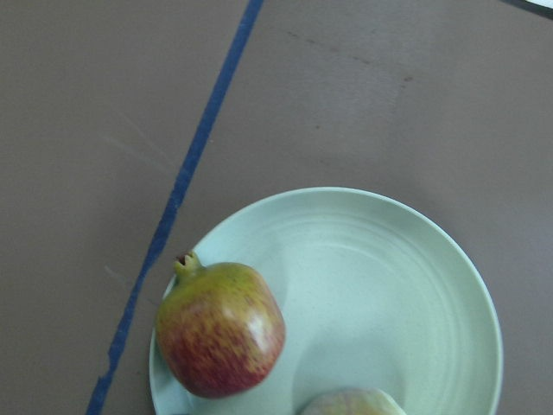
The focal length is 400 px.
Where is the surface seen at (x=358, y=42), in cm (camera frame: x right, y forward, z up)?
(6.0, 29.7, 12.1)

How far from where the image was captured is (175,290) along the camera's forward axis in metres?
0.247

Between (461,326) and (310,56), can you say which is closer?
(461,326)

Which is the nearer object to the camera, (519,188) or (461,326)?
(461,326)

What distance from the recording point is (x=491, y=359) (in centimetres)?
26.0

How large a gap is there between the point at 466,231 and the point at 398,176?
2.47 inches

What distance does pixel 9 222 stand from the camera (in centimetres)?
28.7

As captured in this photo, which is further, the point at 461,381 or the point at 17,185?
the point at 17,185

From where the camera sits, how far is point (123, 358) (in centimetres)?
28.4

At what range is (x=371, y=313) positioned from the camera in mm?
279

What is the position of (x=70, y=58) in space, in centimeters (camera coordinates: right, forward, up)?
(-15.3, 29.4, 10.9)

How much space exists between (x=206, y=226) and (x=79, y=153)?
0.107 m

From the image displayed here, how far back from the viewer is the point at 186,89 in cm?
29.4

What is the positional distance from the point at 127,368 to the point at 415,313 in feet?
0.677

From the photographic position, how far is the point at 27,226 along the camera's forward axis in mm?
287

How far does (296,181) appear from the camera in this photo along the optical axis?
291 mm

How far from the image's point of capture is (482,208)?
292mm

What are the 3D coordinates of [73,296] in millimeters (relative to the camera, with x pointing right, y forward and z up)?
(-146, 286, -64)

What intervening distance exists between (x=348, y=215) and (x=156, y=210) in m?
0.137

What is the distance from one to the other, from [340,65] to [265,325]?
0.192 metres

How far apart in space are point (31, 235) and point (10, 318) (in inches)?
2.39
